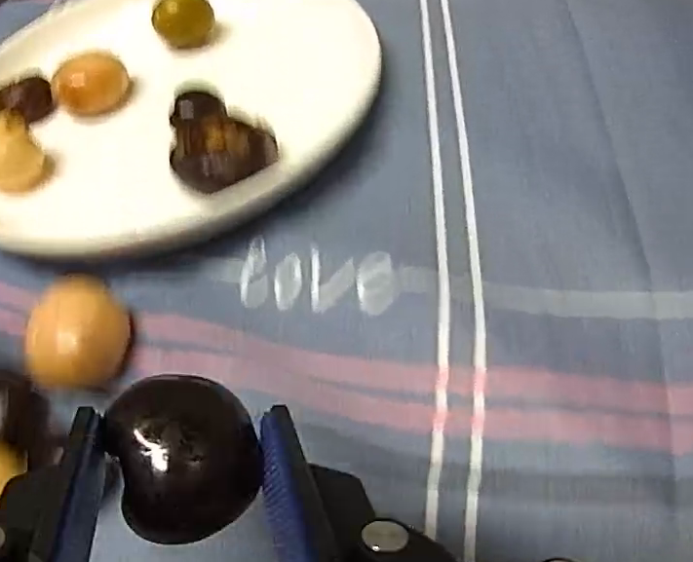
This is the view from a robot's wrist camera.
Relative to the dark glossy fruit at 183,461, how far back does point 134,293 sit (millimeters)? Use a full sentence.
Seen from the camera, point 134,293 lies further off than the dark glossy fruit at 183,461 by about 130 millimetres.

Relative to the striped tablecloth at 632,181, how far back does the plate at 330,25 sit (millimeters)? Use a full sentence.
Seen from the camera, the plate at 330,25 lies further off than the striped tablecloth at 632,181 by about 69 millimetres.

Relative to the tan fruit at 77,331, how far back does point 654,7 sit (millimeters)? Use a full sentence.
Seen from the camera, point 654,7 lies further off than the tan fruit at 77,331 by about 128 millimetres.

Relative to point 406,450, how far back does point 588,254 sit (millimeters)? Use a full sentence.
Seen from the camera, point 588,254 lies further off than point 406,450 by about 37 millimetres.

